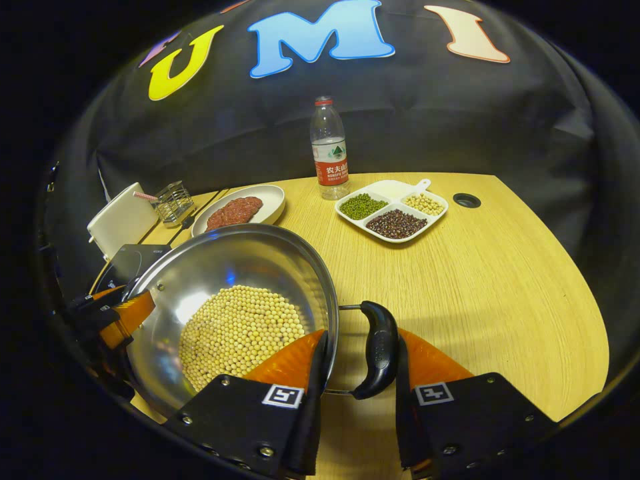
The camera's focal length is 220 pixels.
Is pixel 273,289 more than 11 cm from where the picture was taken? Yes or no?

yes

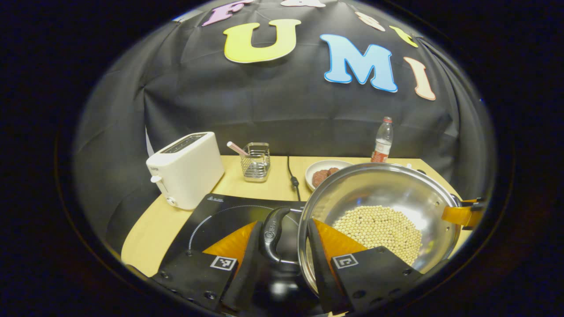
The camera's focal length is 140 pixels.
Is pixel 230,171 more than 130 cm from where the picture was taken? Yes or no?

no

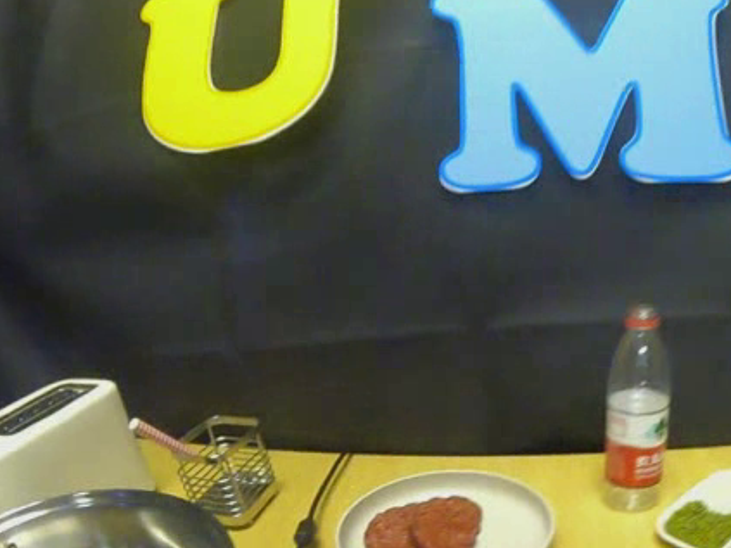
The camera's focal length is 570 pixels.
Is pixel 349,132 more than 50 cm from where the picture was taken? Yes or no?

yes

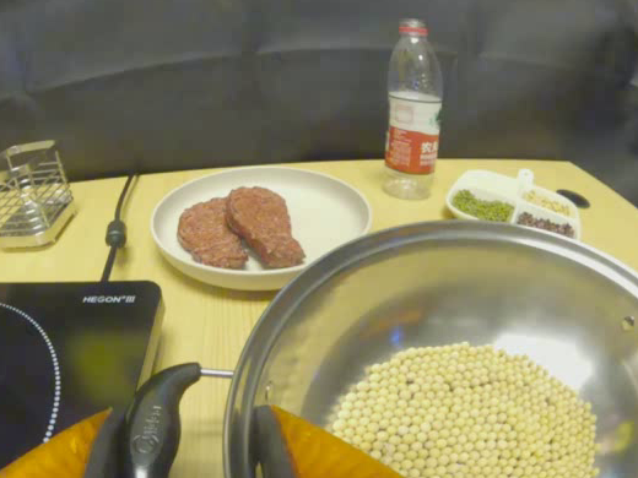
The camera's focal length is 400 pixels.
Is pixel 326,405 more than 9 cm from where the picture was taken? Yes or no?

yes

